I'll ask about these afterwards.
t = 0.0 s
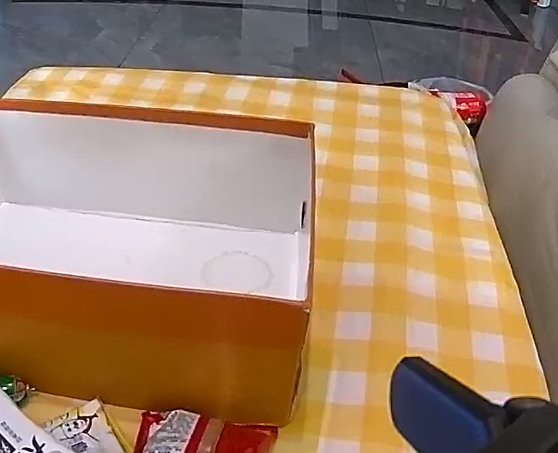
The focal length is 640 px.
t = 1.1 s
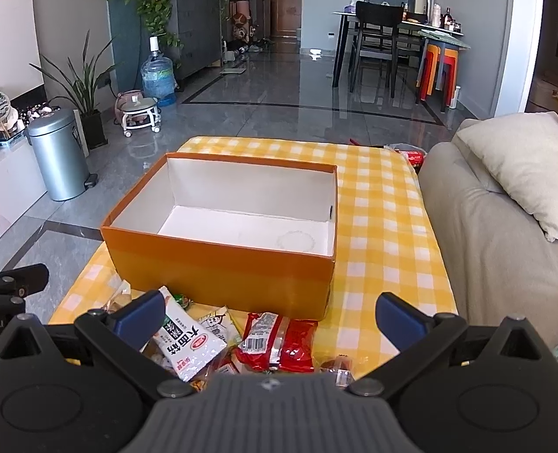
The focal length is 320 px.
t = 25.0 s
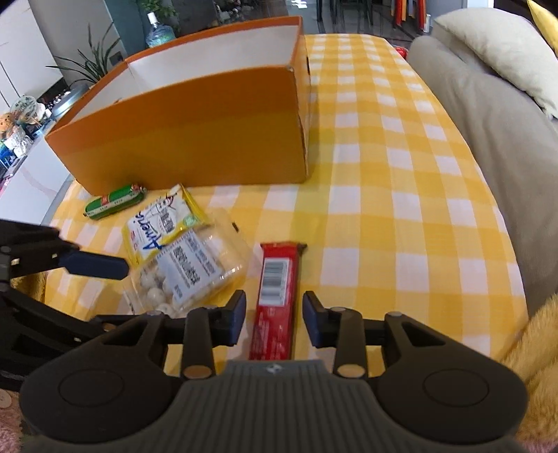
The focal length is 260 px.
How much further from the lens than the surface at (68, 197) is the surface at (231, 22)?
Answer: 225.8 centimeters.
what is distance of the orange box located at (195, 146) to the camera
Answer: 20.5 centimeters.
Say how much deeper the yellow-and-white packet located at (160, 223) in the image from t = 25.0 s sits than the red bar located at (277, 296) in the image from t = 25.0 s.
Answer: 5.5 centimeters.
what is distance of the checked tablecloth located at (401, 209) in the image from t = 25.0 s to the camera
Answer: 19.7 centimeters.
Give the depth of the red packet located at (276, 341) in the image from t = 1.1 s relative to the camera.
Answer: 31.4 centimeters.
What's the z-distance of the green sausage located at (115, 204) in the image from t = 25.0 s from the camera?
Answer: 24.5 centimeters.
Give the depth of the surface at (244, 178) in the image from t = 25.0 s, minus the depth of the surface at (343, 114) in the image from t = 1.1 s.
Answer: -193.7 centimeters.
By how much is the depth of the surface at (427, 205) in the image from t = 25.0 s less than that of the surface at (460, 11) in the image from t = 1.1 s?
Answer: 200.2 centimeters.
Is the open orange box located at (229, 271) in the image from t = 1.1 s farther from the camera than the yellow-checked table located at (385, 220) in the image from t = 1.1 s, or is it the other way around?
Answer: The yellow-checked table.
